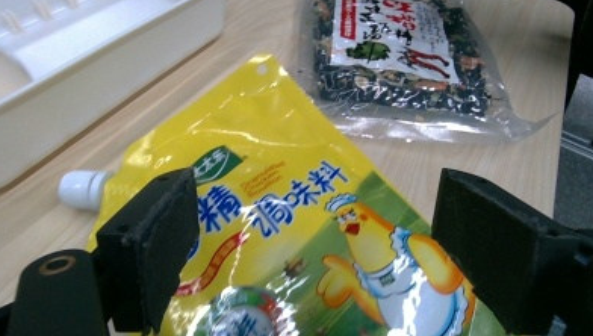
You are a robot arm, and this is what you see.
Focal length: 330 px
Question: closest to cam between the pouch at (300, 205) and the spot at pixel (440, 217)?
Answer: The spot at pixel (440, 217)

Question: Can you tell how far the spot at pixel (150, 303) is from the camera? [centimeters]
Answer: About 6.6 cm

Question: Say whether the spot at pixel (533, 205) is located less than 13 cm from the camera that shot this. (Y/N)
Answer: N

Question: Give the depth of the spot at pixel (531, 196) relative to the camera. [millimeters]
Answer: About 212 mm

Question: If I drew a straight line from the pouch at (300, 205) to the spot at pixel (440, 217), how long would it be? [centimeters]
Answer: About 8.5 cm

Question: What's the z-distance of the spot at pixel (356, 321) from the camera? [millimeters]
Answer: About 133 mm

